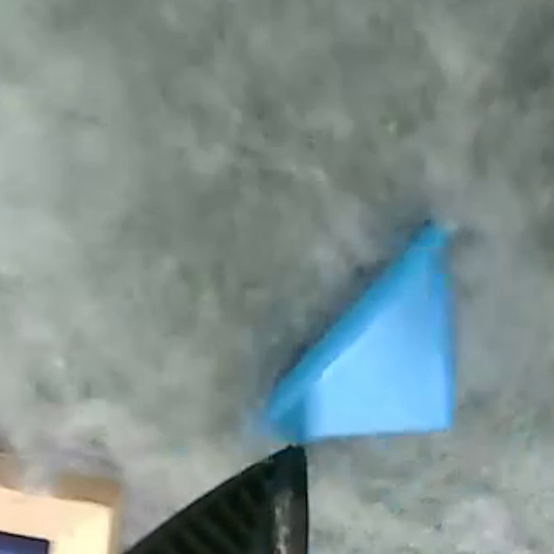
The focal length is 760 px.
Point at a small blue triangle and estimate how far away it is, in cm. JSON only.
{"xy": [377, 375], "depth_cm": 12.3}
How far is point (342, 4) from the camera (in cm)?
10.7
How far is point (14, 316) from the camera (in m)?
0.129
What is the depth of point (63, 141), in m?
0.116
